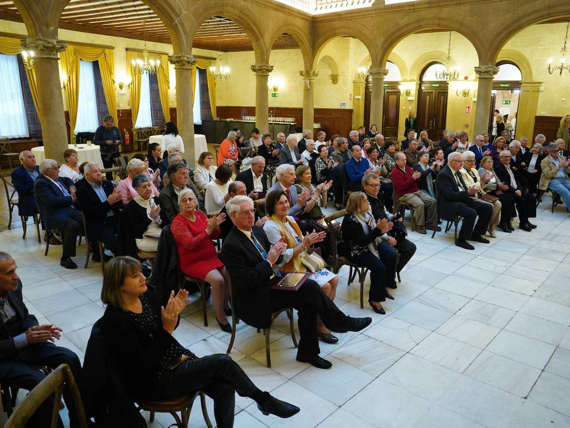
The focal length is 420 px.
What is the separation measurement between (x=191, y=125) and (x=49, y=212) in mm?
5186

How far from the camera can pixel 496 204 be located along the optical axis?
244 inches

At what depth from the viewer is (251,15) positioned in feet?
34.7

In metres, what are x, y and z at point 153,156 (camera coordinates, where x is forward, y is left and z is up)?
(6.68, 2.08, 0.91)

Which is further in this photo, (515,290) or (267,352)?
(515,290)

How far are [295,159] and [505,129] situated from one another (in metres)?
7.50

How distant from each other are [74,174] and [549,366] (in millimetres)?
5859

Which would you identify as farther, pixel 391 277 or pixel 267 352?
pixel 391 277

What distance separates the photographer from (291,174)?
4566 mm

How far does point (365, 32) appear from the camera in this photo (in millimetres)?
11919

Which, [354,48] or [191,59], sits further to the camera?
[354,48]

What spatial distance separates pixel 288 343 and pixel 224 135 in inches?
575

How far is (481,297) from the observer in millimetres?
4283

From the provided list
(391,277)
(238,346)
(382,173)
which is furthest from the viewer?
(382,173)

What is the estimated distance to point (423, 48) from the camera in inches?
599

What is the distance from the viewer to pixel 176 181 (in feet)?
14.2

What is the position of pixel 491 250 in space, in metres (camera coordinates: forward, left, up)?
(5.70, -2.87, -0.51)

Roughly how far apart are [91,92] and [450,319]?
1378 centimetres

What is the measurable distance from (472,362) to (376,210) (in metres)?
1.74

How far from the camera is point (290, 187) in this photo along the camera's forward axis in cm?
473

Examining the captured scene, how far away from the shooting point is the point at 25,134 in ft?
40.6

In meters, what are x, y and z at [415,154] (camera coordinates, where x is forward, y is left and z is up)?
(7.90, -2.50, 1.14)

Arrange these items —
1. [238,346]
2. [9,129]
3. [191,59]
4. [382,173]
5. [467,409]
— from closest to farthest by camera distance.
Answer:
[467,409]
[238,346]
[382,173]
[191,59]
[9,129]
